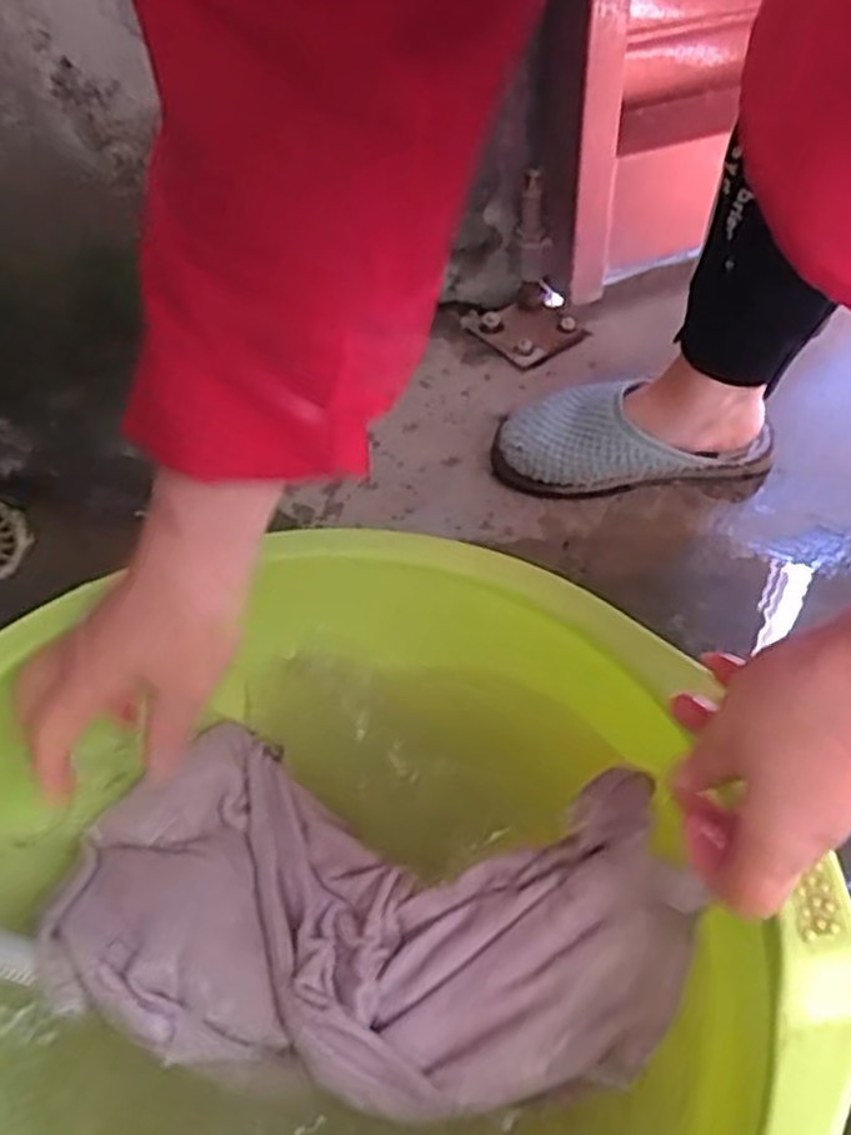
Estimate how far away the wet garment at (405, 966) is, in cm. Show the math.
Endpoints: (41, 915), (685, 992)
Actual size ~ 30.6 cm
Size in the image = sqrt((685 - 41)**2 + (992 - 915)**2) = 649 px
Focal length ~ 910 px
Distance = focal length * actual size / size in the image = 910 * 30.6 / 649 = 42.9 cm
